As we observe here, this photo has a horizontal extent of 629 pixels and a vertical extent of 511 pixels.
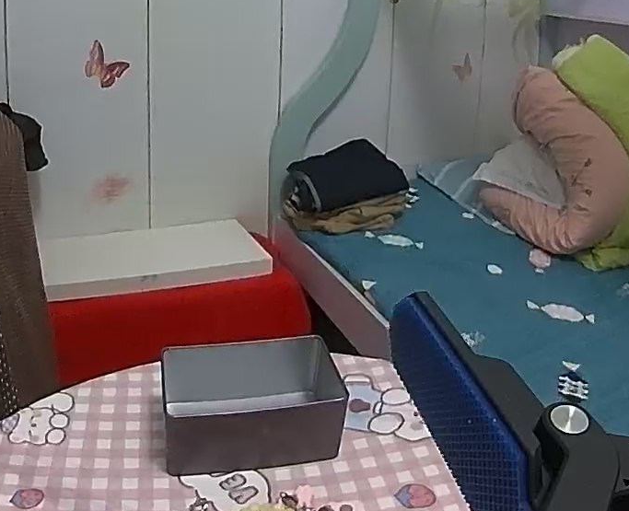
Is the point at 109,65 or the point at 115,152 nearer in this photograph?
the point at 109,65

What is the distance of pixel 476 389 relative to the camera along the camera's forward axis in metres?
0.092

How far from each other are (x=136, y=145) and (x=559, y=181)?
1.218 metres

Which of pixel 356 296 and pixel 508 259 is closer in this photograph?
pixel 356 296

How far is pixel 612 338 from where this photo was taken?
1130 mm

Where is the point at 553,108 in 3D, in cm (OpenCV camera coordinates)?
(70.6, -37.8, 151.1)

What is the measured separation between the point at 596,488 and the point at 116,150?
5.286 ft

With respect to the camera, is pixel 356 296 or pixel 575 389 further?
pixel 356 296

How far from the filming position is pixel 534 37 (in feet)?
6.603

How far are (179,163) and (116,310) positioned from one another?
51.1 centimetres

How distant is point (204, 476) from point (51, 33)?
1.316 m

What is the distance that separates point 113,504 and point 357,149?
1.419m

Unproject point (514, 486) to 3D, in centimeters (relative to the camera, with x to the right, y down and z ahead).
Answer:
(3.1, 3.5, 7.7)

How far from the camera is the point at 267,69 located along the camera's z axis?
162.2 centimetres

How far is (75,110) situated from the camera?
142.9 cm

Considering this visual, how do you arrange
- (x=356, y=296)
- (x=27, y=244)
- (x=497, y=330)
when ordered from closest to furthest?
(x=27, y=244) → (x=497, y=330) → (x=356, y=296)

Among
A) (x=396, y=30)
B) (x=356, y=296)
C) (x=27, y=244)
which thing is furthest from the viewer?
(x=396, y=30)

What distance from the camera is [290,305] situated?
155.8 centimetres

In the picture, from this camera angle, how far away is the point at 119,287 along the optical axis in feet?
4.490

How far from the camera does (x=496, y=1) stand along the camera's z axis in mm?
1872

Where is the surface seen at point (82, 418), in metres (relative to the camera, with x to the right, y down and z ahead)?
(-0.201, 0.156, 0.478)

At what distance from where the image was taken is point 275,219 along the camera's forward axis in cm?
179.2

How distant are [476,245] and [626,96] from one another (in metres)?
0.606
